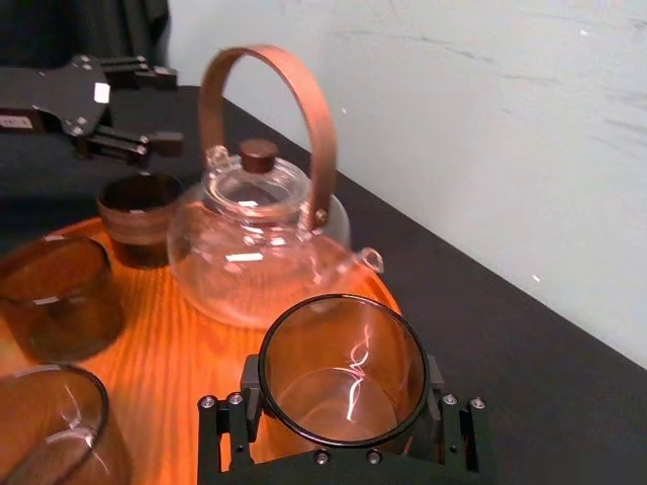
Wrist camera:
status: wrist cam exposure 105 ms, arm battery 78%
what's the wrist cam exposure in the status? 105 ms
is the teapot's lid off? No, it's on
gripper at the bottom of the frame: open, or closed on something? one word closed
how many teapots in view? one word One
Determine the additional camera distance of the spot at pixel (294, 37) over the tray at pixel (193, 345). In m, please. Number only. 0.260
